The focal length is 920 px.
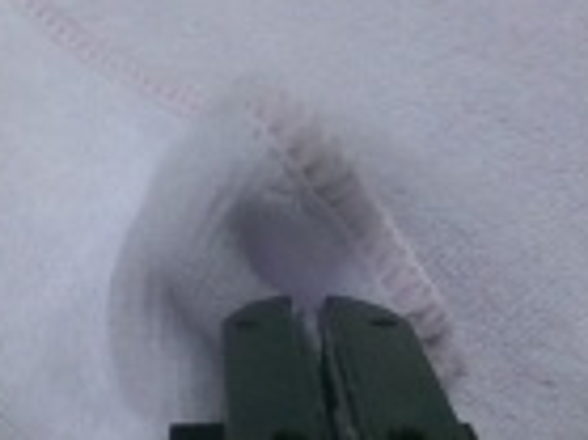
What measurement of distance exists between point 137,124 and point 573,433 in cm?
9.3

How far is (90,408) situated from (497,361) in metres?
0.051

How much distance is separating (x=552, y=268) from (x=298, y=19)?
2.94 inches

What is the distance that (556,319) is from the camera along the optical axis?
0.115 metres

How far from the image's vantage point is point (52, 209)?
15.1 centimetres

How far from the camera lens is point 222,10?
17.8 centimetres

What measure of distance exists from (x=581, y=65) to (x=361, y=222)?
0.043 m

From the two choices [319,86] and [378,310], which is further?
[319,86]

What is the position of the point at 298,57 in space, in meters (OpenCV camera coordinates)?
(0.000, -0.028, 0.168)

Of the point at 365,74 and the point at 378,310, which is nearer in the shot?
the point at 378,310

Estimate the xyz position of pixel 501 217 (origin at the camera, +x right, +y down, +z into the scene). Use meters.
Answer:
(0.028, 0.000, 0.128)

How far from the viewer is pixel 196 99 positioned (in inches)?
6.61

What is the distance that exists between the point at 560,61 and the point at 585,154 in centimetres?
2.1

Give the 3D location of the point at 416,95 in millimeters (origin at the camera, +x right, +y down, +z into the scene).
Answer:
(19, -20, 152)

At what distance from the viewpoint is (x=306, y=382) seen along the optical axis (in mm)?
87

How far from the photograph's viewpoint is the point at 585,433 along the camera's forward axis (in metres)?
0.104

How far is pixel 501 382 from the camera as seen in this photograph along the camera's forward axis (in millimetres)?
113

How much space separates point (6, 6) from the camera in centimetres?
18.7

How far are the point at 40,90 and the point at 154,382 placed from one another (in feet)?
0.259

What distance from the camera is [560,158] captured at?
0.132 metres
